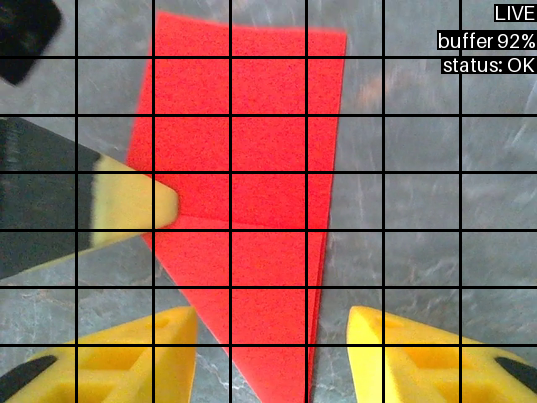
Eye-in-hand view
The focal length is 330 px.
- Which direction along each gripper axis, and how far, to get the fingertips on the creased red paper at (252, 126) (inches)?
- left by 0.4 in; up by 1.2 in; forward by 4.0 in
